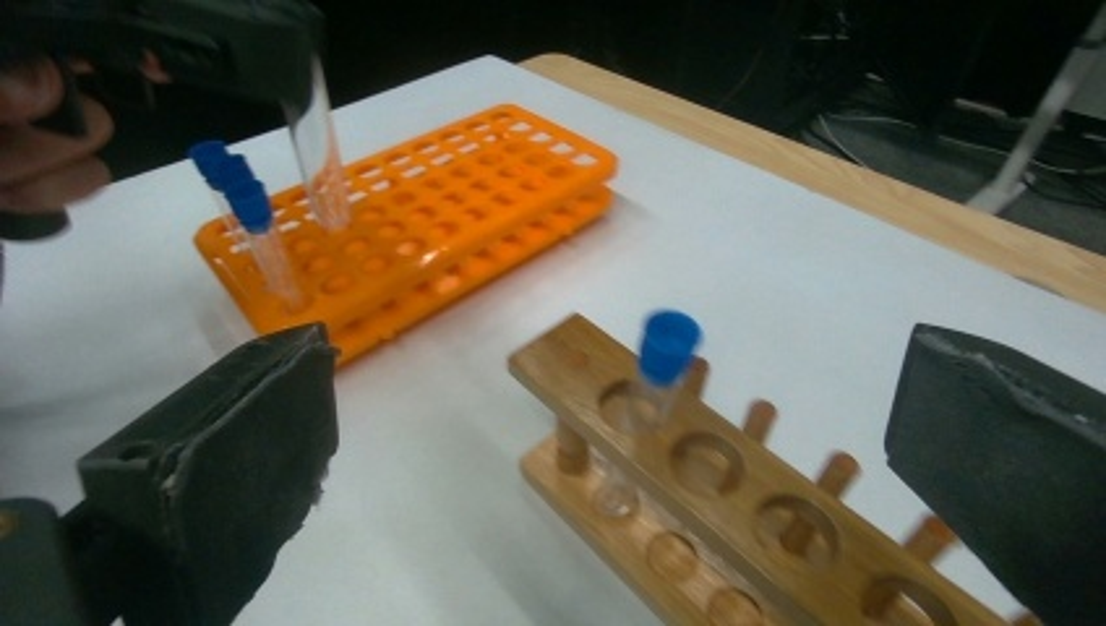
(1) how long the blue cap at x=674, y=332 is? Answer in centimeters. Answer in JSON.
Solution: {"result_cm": 2.0}
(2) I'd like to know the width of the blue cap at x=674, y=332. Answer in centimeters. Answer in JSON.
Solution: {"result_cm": 1.4}
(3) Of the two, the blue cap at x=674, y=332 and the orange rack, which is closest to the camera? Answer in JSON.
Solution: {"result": "blue cap"}
